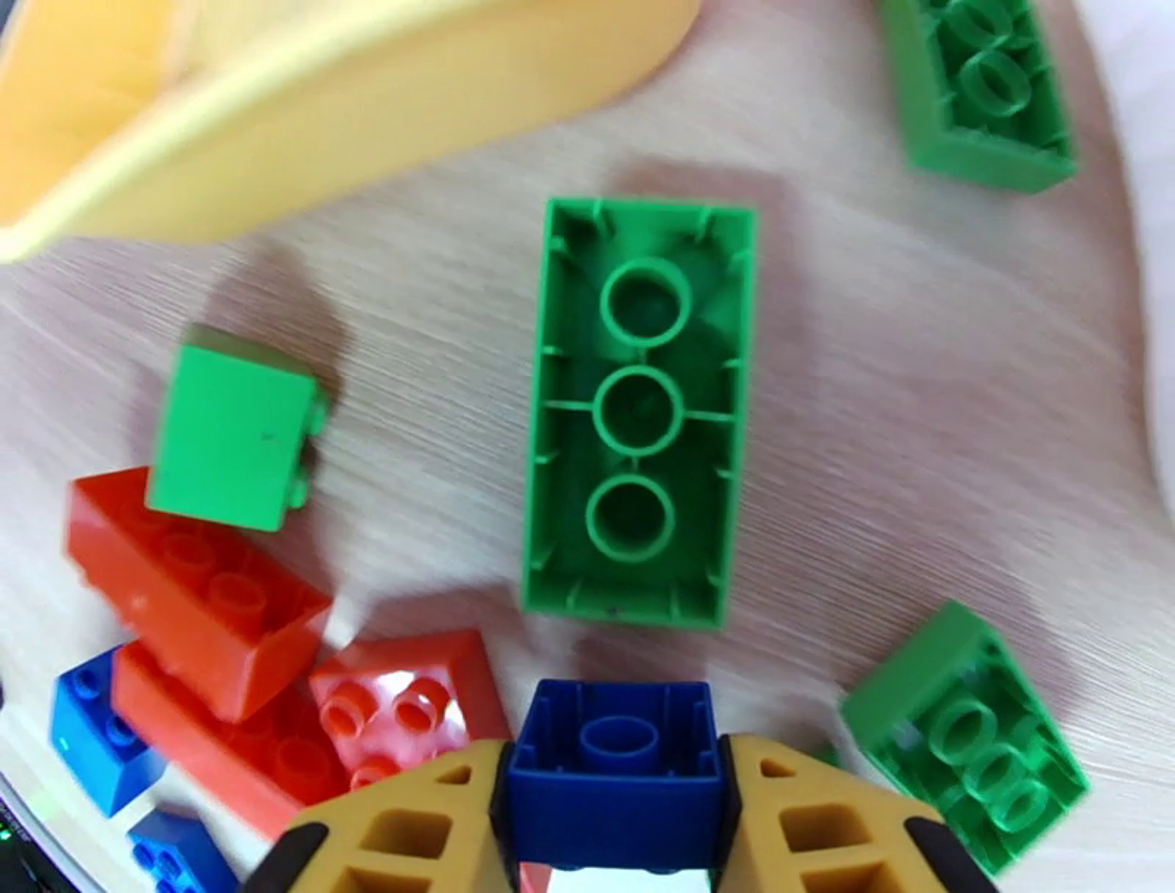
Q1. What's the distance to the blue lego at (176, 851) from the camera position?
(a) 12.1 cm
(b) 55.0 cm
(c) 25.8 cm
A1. (a)

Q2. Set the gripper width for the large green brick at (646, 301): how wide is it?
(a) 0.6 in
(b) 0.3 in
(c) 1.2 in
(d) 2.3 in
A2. (c)

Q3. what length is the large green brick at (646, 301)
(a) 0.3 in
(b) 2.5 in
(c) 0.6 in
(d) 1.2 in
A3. (b)

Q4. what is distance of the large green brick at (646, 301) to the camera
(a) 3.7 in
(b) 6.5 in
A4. (a)

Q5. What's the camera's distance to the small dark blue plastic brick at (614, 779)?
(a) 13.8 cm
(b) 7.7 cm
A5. (b)

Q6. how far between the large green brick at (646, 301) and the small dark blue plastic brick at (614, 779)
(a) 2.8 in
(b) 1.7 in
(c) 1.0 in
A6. (a)

